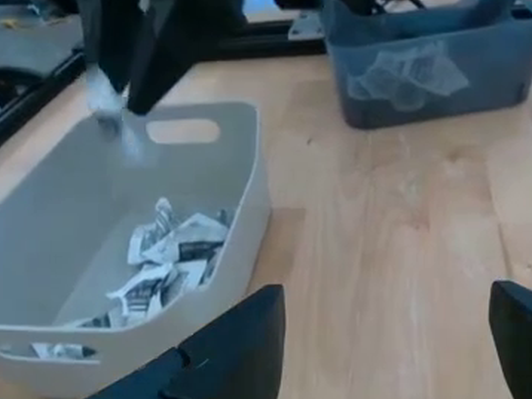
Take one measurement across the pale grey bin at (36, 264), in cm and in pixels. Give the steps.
Real size ≈ 21.4 cm
Edges: (0, 374), (256, 112)
Apparent size = sqrt((256 - 0)^2 + (374 - 112)^2) = 366 px
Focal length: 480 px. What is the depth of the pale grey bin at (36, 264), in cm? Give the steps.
Depth = focal length * real size / apparent size = 480 * 21.4 / 366 = 28.1 cm
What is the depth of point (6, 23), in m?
3.534
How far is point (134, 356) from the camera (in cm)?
22.1
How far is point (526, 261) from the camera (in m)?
0.310
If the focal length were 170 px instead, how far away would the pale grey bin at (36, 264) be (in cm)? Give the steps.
Depth = focal length * real size / apparent size = 170 * 21.4 / 366 = 9.9 cm
